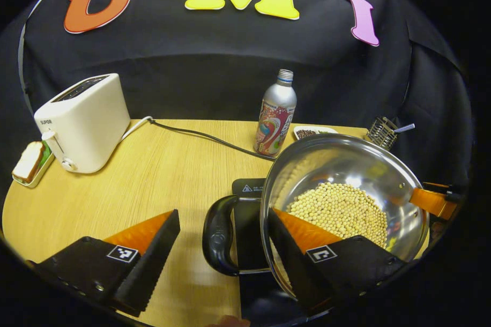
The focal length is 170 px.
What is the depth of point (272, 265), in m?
0.094
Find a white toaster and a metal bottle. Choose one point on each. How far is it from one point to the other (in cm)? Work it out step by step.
White toaster: pixel (81, 120), depth ≈ 20.6 cm
Metal bottle: pixel (275, 120), depth ≈ 28.6 cm
Difference in the image plane ≈ 32.7 cm
Depth difference = 28.6 - 20.6 = 8.0 cm
Distance = √(difference in the image plane² + depth difference²) = √(32.7² + 8.0²) = 33.7 cm
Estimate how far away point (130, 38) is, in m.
0.359
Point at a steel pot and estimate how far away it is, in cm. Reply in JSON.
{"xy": [347, 153], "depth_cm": 22.1}
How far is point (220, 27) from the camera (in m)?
0.389
